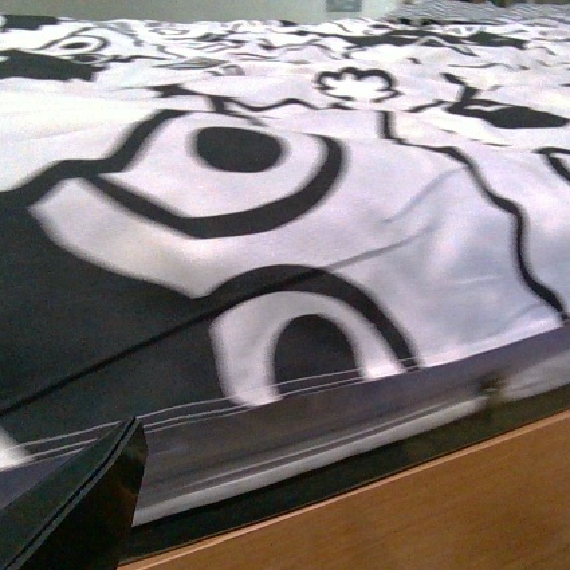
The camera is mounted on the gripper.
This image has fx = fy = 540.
**Question:** what's the forward distance to the black-and-white patterned duvet at pixel (285, 201) from the fingertips along the gripper's axis
Don't use digits.
**Answer:** Ten centimetres

**Question:** Left or right of the gripper: the black-and-white patterned duvet at pixel (285, 201)?
**Answer:** Left

**Question:** Based on the hand-eye camera, up or down to aim at the black-and-white patterned duvet at pixel (285, 201)?
**Answer:** Up

